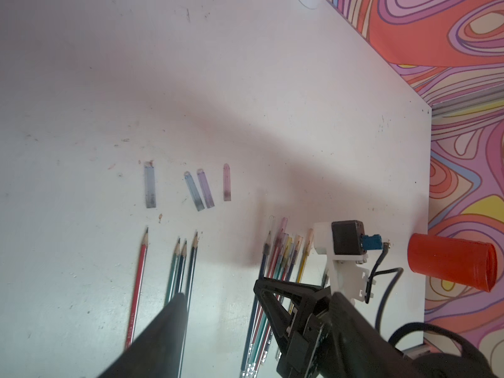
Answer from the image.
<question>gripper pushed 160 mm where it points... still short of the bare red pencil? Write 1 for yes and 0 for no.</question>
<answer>0</answer>
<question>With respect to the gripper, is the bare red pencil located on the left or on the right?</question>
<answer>Left</answer>
